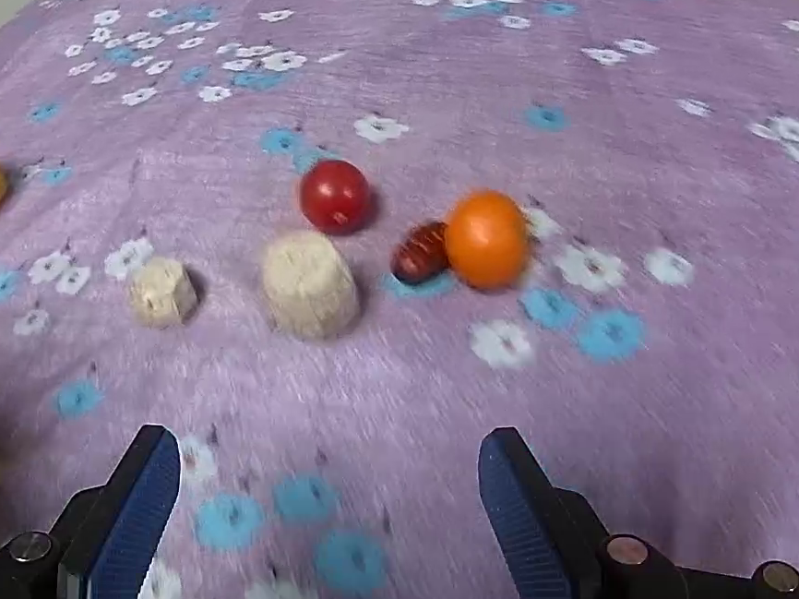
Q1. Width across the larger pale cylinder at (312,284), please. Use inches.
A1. I'd estimate 1.2 inches.

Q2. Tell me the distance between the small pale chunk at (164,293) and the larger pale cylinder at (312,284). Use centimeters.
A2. Close to 6.2 centimeters.

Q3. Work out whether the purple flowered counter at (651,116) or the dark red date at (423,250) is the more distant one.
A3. The purple flowered counter is farther.

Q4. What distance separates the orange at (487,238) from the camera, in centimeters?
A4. Depth: 18.7 centimeters.

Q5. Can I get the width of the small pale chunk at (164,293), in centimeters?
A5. The small pale chunk at (164,293): about 2.7 centimeters.

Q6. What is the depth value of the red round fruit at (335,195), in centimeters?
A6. It's about 22.0 centimeters away.

